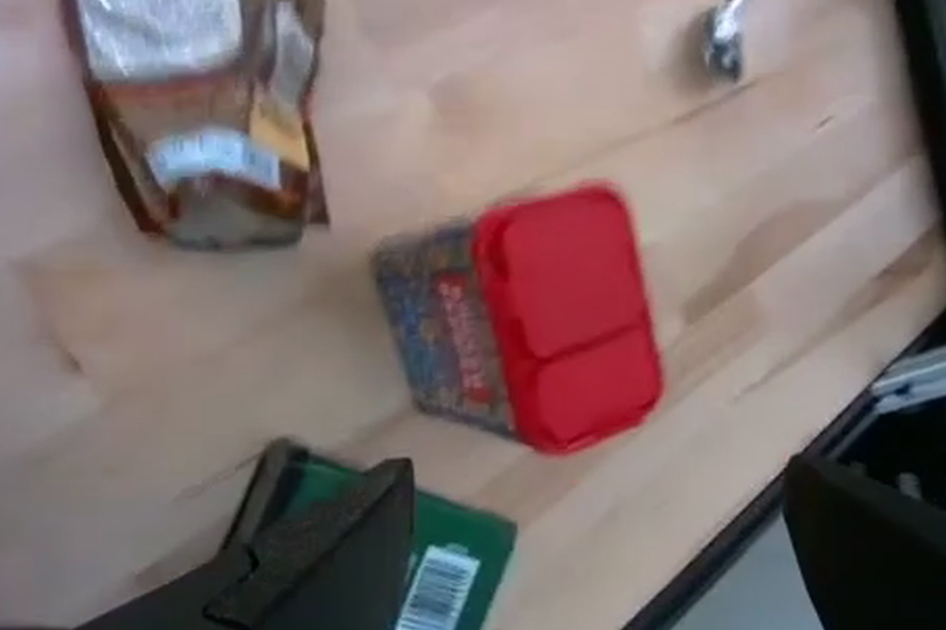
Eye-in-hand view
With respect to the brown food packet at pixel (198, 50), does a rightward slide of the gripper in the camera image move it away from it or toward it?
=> Away from it
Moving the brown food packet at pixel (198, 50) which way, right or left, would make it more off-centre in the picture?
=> Left
